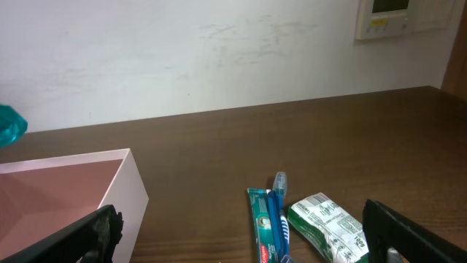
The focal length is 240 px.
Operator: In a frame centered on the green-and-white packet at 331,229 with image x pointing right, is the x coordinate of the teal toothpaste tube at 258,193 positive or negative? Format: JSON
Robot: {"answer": "negative"}
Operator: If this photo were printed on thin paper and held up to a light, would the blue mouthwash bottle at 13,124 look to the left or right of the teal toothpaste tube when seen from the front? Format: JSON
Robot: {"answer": "left"}
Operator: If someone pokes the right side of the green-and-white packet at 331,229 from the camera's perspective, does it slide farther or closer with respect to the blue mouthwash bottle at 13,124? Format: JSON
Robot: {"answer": "closer"}
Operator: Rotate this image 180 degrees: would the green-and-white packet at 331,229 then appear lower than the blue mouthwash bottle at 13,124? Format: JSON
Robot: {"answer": "no"}
